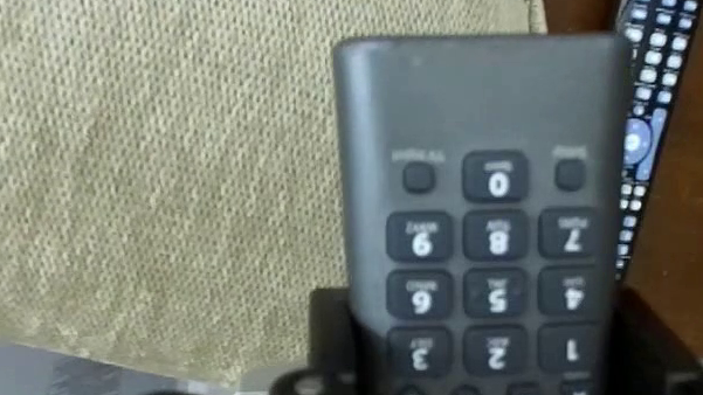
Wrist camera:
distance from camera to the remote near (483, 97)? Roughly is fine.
143 mm.

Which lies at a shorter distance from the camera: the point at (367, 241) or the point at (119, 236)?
The point at (367, 241).

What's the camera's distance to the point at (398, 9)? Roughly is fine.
338 mm.

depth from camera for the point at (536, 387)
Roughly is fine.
152 mm.

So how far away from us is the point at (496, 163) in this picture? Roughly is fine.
145 mm.

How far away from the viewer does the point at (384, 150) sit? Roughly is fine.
144 mm.

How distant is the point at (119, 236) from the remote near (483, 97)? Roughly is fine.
209 mm.

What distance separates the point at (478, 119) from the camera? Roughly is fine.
143 mm.

